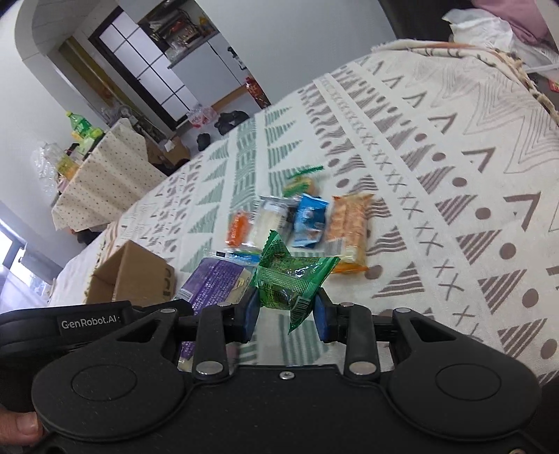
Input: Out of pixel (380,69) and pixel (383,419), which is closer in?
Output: Pixel (383,419).
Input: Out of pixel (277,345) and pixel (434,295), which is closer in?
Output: Pixel (434,295).
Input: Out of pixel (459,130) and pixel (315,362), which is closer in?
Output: Pixel (315,362).
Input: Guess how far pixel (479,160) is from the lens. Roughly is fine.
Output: 0.22 meters.
